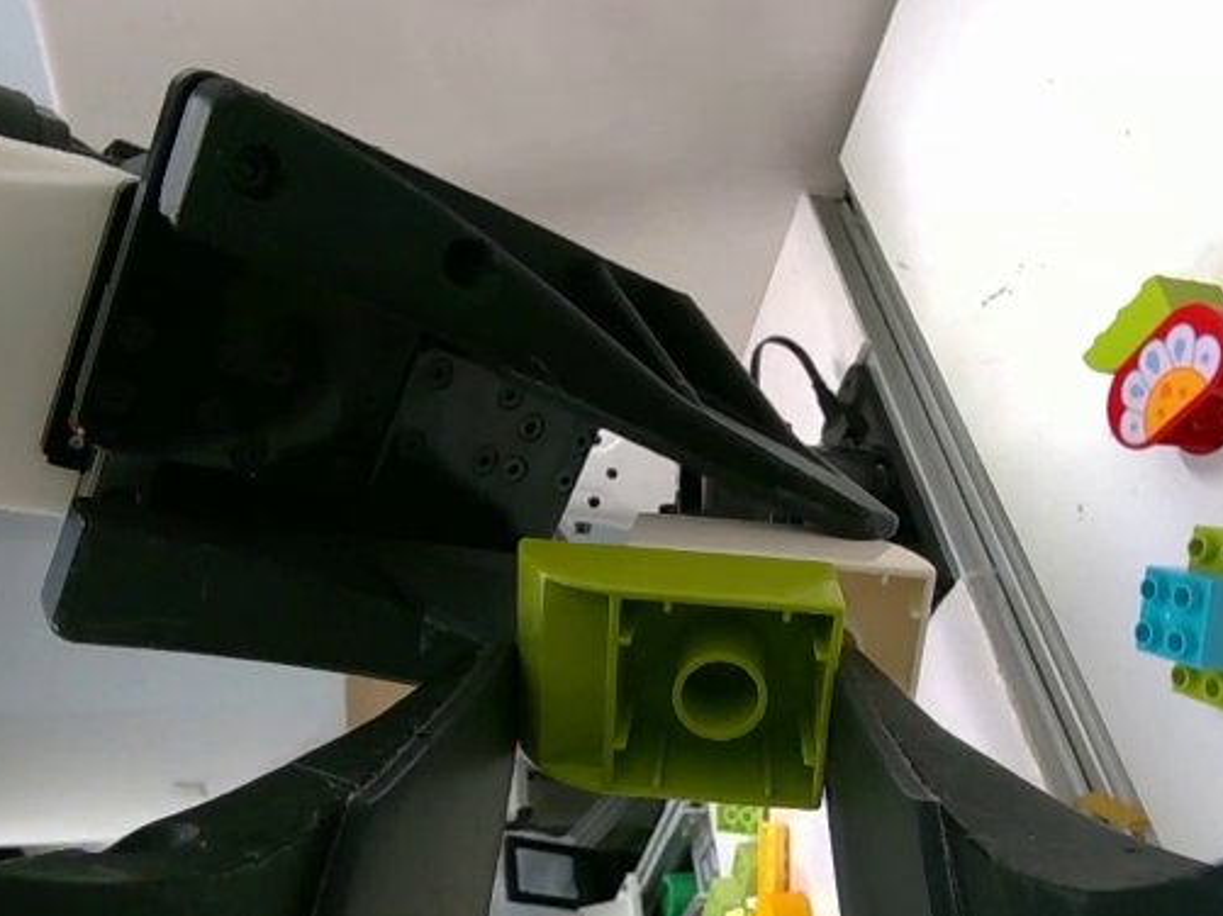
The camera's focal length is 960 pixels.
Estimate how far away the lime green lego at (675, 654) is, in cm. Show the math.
Actual size ≈ 3.5 cm
Opposite edges: (664, 798), (684, 555)
Size in the image = √((684 − 664)² + (798 − 555)²) = 244 px
Depth = focal length × actual size ÷ size in the image = 960 × 3.5 ÷ 244 = 13.8 cm
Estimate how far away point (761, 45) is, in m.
0.68
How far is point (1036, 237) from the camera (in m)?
0.49
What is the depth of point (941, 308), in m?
0.57
